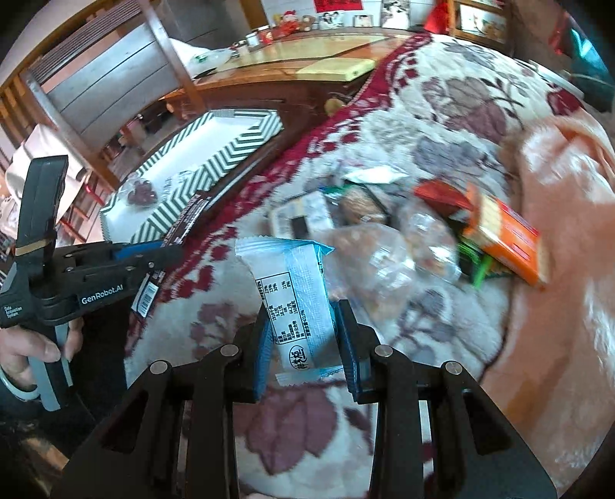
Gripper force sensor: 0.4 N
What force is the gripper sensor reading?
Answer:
0.4 N
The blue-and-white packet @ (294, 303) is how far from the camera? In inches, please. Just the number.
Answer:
4.0
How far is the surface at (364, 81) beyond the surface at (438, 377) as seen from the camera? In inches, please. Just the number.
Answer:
17.3
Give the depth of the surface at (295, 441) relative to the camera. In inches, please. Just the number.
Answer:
5.7
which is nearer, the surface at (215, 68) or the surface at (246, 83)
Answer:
surface at (246, 83)
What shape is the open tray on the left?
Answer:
The tray is rectangular.
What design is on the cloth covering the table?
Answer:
A floral pattern
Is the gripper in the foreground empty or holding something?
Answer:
It is holding a packet between its jaws.
